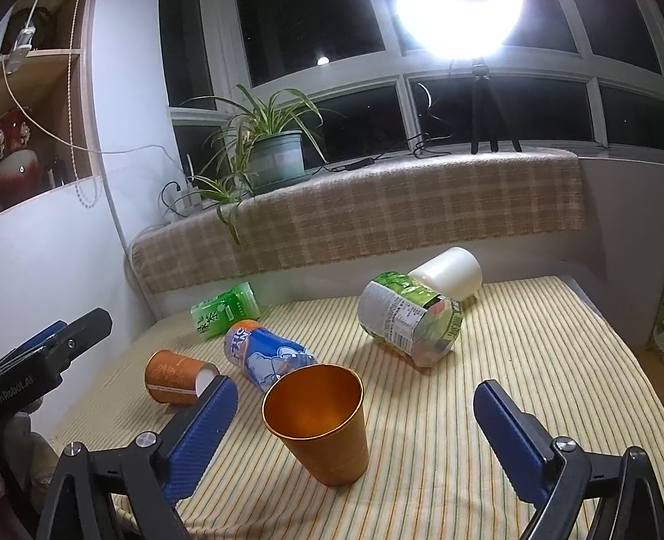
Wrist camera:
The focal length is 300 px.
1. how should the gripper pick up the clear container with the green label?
Close gently around its sides, since it's lying down and could roll or get squashed.
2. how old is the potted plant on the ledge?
Can't tell the plant's age from a photo.
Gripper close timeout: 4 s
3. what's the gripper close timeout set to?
It's set to 4 s.
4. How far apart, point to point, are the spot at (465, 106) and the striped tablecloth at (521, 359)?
110.3 cm
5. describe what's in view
A two-jaw gripper faces a striped cloth with an upright orange-brown cup and several containers lying on their sides, with a potted plant and a bright lamp by dark windows behind.
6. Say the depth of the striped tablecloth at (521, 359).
26.3 cm
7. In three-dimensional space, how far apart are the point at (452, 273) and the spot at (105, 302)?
69.5 cm
